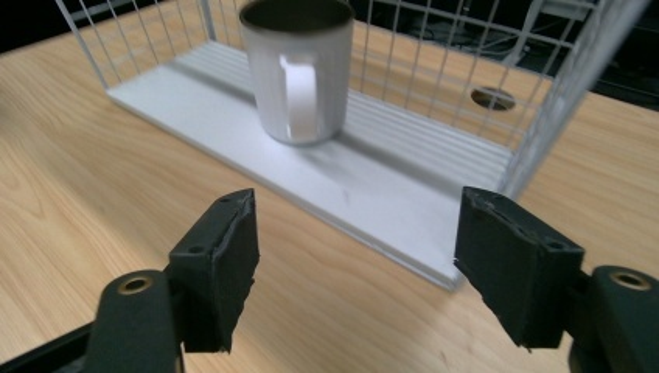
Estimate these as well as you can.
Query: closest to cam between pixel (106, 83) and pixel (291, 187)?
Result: pixel (291, 187)
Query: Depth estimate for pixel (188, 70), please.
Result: 39.2 cm
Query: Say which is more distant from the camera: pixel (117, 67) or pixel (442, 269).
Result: pixel (117, 67)
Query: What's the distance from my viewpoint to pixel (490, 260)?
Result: 8.3 cm
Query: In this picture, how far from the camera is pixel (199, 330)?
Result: 7.0 cm
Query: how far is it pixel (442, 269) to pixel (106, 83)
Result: 38.3 cm
